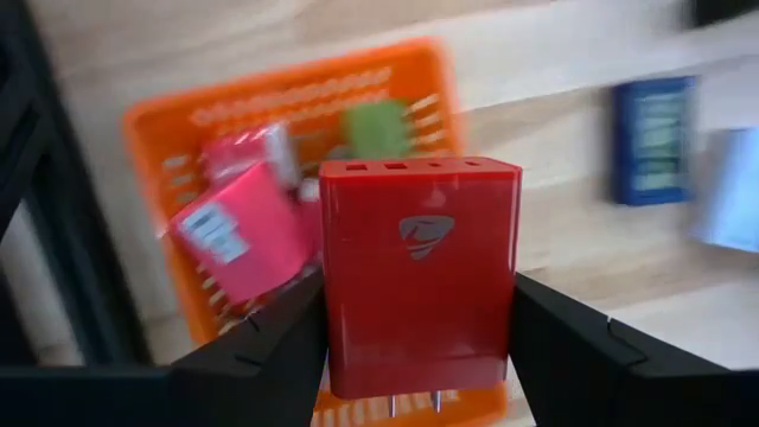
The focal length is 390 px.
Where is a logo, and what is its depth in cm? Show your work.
Location: (423, 230)
Endpoints: (406, 242), (451, 218)
Apparent size = √((451 − 406)² + (242 − 218)²) = 51 px
Real size ≈ 1.1 cm
Depth = focal length × real size / apparent size = 390 × 1.1 / 51 = 8.4 cm
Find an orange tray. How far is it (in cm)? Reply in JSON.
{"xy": [167, 132], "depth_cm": 13.6}
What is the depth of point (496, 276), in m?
0.09
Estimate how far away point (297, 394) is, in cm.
7.4
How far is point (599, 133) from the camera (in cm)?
19.4
